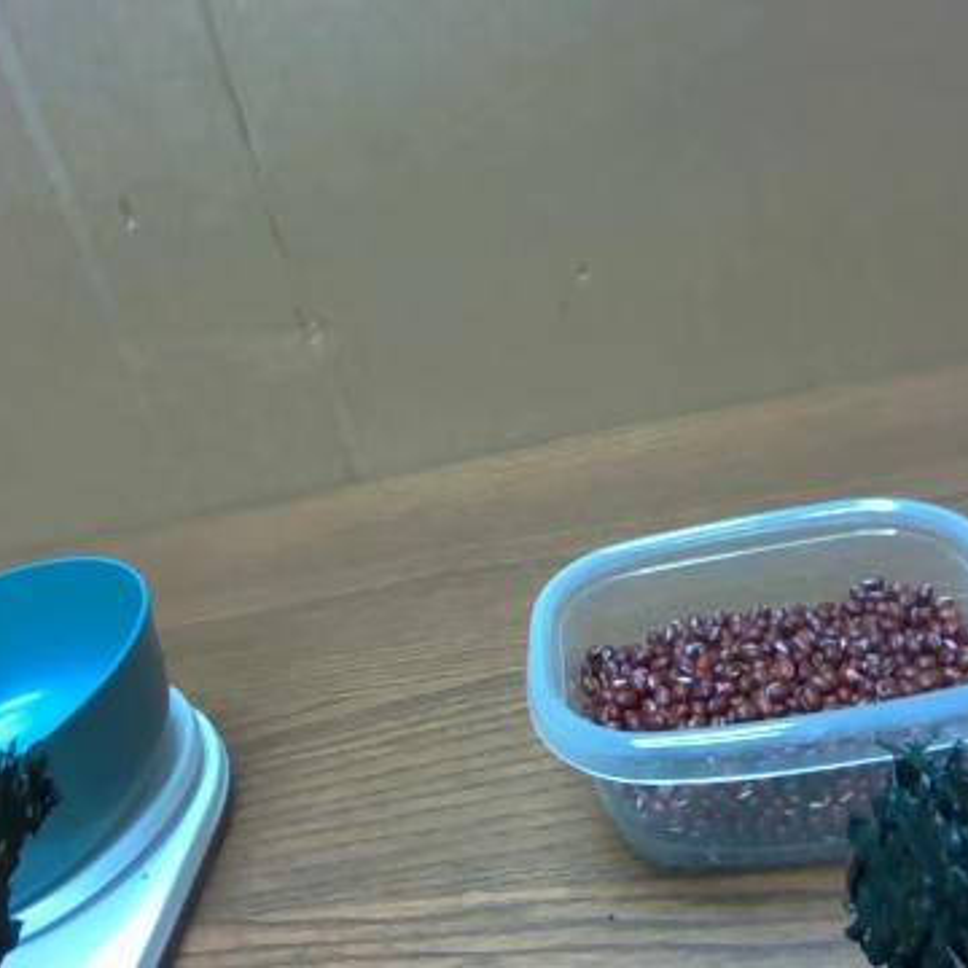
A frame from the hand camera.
Is the blue bowl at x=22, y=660 sitting left or right of the fingertips? Answer: left
Is the white scale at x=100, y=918 sitting left or right of the fingertips? Answer: left
The white scale: how far in front of the fingers, along the direction the hand points (meters)? Answer: 0.143 m
